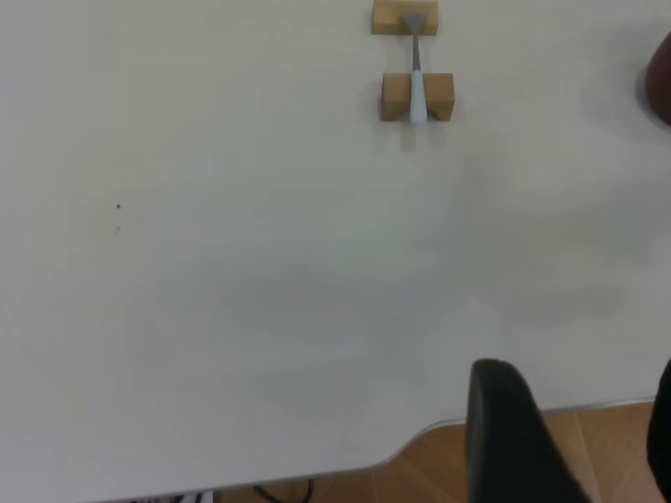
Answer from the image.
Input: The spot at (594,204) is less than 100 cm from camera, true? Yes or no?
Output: yes
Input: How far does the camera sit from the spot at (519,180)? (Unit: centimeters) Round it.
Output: about 55 cm
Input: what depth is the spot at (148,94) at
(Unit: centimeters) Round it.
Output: about 60 cm
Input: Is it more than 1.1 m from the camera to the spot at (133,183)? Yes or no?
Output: no
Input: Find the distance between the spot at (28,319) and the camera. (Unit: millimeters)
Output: about 502 mm
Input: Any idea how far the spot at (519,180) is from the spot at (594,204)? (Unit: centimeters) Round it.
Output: about 6 cm
